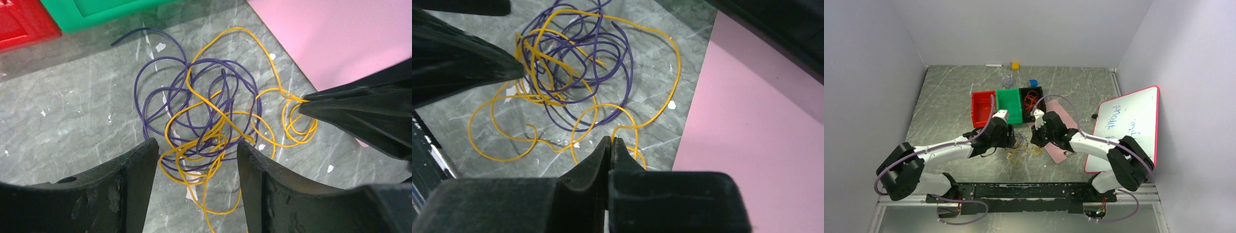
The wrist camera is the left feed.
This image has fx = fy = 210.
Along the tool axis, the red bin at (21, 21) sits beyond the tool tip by 0.034 metres.
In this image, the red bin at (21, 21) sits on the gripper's left.
